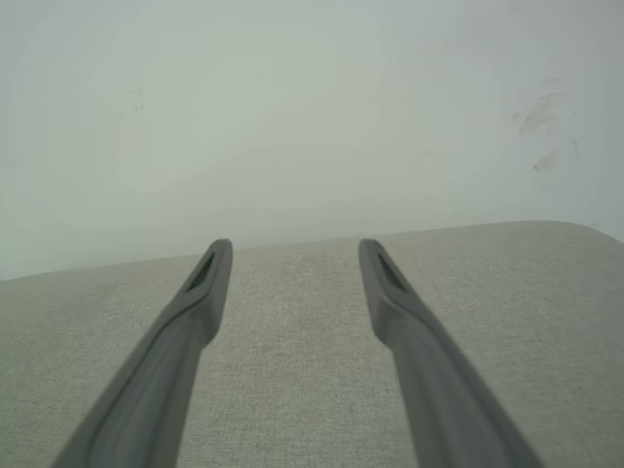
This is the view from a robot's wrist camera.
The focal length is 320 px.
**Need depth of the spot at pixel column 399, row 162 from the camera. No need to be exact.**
~25 in

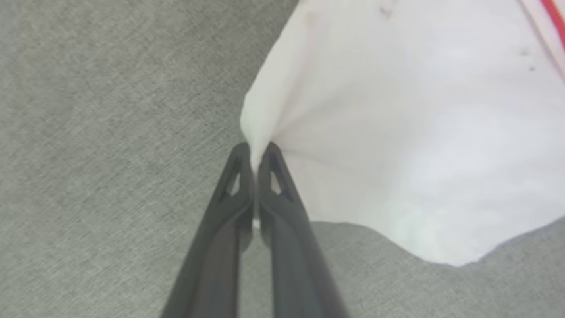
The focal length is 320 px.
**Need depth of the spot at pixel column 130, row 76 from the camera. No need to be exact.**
~5 in

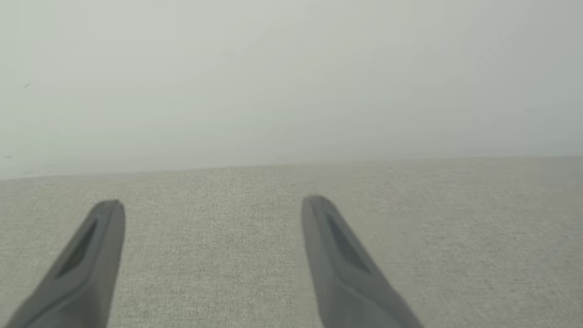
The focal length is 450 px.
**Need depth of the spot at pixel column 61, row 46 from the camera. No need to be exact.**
~23 in

